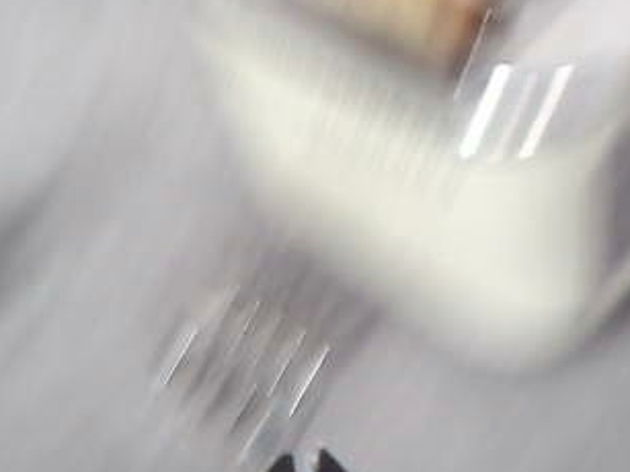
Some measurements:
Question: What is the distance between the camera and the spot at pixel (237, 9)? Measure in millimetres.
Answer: It's about 450 millimetres away.

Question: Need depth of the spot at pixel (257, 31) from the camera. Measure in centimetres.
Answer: 44.3 centimetres from the camera.

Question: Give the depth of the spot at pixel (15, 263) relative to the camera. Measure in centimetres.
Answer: It's 63.5 centimetres away.

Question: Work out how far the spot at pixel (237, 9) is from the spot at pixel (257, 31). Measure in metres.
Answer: About 0.017 metres.

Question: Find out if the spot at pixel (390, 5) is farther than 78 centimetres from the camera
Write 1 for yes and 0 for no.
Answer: 0

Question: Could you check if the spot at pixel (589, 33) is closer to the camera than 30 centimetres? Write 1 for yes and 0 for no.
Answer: 0

